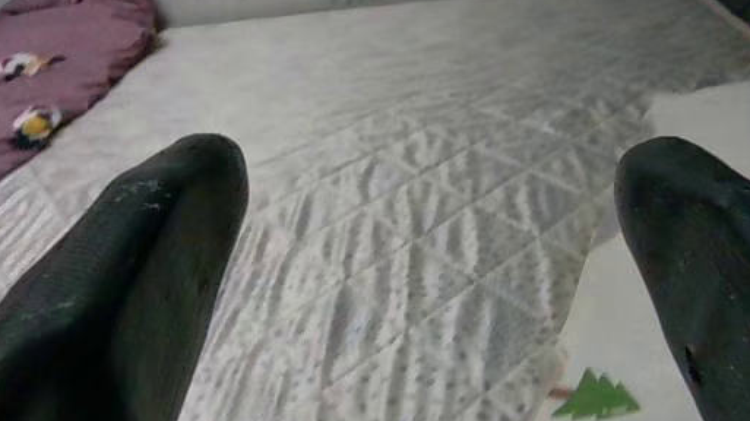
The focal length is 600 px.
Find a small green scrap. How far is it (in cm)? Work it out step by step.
Pixel: (601, 399)
Opposite edges: (596, 377), (596, 418)
Apparent size = 418 - 377 = 41 px
Actual size ≈ 2.5 cm
Depth = focal length × actual size / apparent size = 600 × 2.5 / 41 = 36.6 cm
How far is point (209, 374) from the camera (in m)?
0.56
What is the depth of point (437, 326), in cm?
57.7
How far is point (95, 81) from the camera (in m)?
1.19
